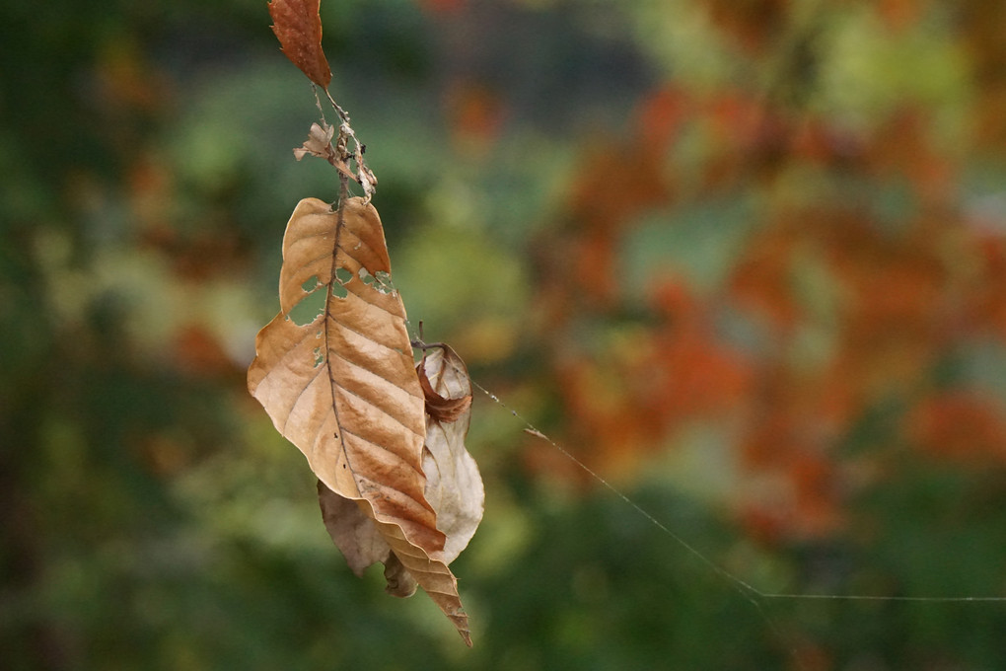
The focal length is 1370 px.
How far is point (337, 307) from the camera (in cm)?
26.1
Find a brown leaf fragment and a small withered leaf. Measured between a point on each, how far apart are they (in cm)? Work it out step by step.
Brown leaf fragment: at (354, 389), depth ~ 25.9 cm
Small withered leaf: at (450, 452), depth ~ 27.4 cm
Gap in the image plane ~ 2.2 cm
Depth gap = 27.4 - 25.9 = 1.5 cm
Distance = sqrt(gap in the image plane**2 + depth gap**2) = sqrt(2.2**2 + 1.5**2) = 2.7 cm
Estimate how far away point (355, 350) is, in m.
0.261
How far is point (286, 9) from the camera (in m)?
0.236
